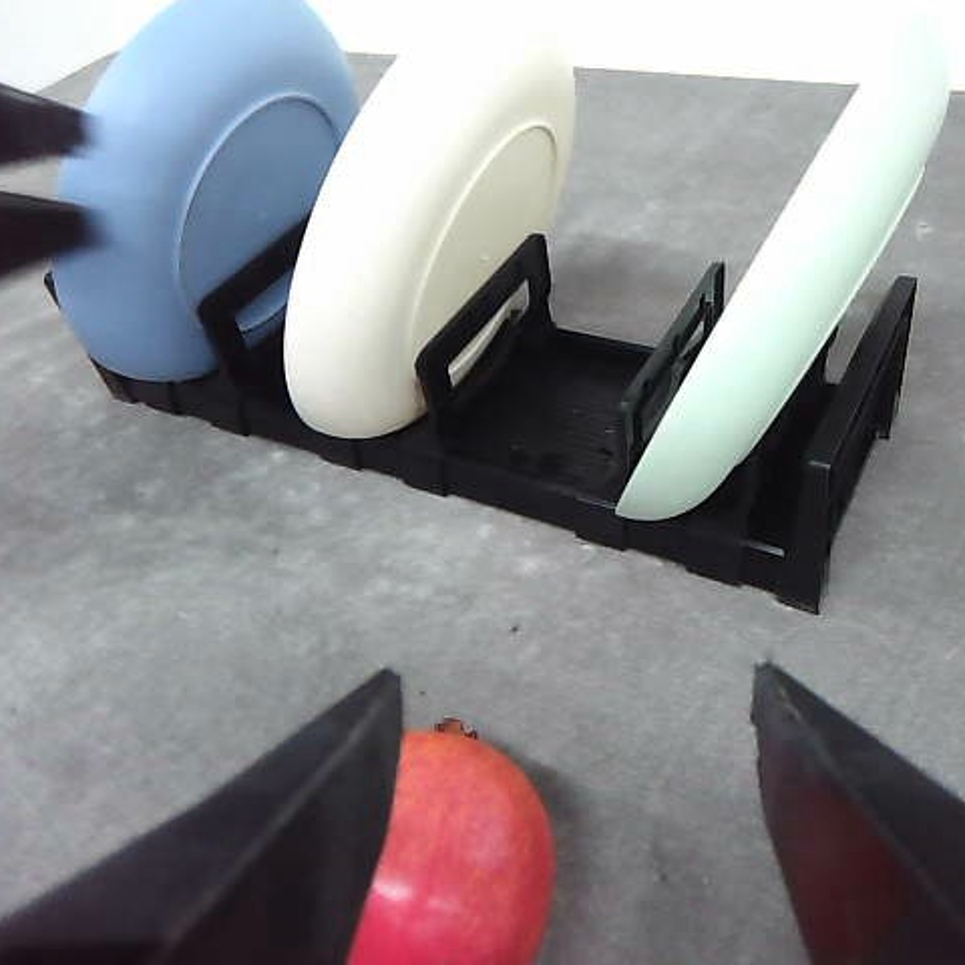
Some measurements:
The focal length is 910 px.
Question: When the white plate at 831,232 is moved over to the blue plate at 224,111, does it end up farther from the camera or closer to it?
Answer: farther

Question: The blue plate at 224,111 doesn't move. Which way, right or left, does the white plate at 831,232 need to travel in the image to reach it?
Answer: left

